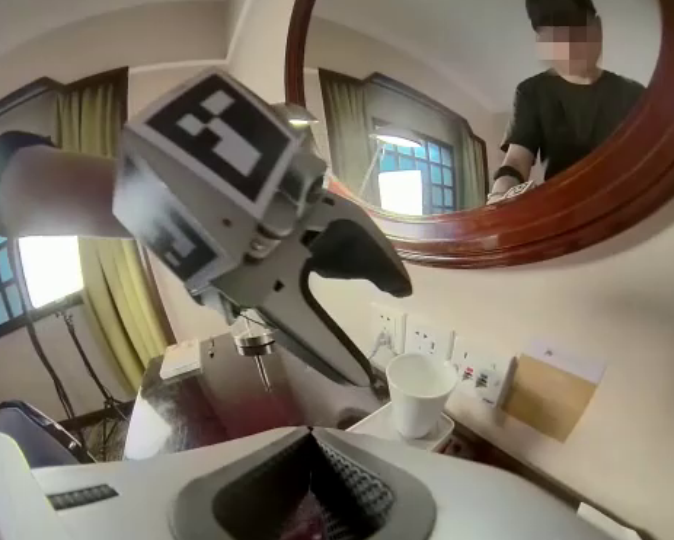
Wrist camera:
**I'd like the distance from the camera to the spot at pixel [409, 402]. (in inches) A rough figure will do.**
Roughly 8 inches.

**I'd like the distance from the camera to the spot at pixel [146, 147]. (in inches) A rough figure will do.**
Roughly 3 inches.

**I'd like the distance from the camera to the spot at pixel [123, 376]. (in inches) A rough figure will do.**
Roughly 36 inches.

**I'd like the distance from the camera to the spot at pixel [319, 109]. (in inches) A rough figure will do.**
Roughly 53 inches.

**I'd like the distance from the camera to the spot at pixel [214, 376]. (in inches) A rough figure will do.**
Roughly 18 inches.

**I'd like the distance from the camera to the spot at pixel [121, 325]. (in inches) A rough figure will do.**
Roughly 36 inches.

